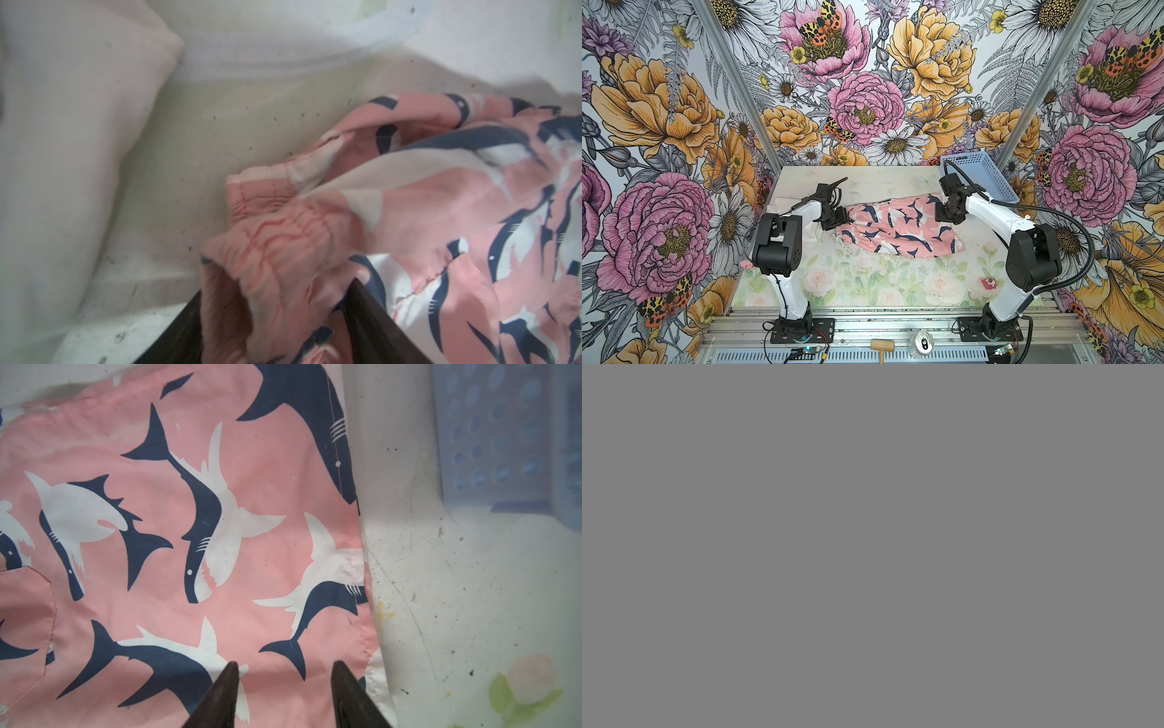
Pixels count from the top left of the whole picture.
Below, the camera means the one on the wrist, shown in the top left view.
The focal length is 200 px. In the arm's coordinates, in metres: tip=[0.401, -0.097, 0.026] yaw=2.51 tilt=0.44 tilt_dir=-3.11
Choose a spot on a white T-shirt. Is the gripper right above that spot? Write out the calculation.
White T-shirt: at (63, 158)
Where the gripper would land: (271, 270)
Error right in the picture: about -0.065 m
Error up in the picture: about 0.062 m
Picture right, in the arm's axes = (cos(yaw), sin(yaw)) = (cos(2.51), sin(2.51)) = (-0.807, 0.590)
Picture up, in the arm's axes = (-sin(yaw), cos(yaw)) = (-0.590, -0.807)
Move = error right * picture right + error up * picture up = -0.065 * (-0.807, 0.590) + 0.062 * (-0.590, -0.807) = (0.016, -0.088) m
New position = tip + move = (0.401, -0.097) + (0.016, -0.088) = (0.417, -0.185) m
Distance to move = sqrt(0.016^2 + (-0.088)^2) = 0.089 m
Lined up (within 0.02 m)? 0.089 >= 0.02, so no
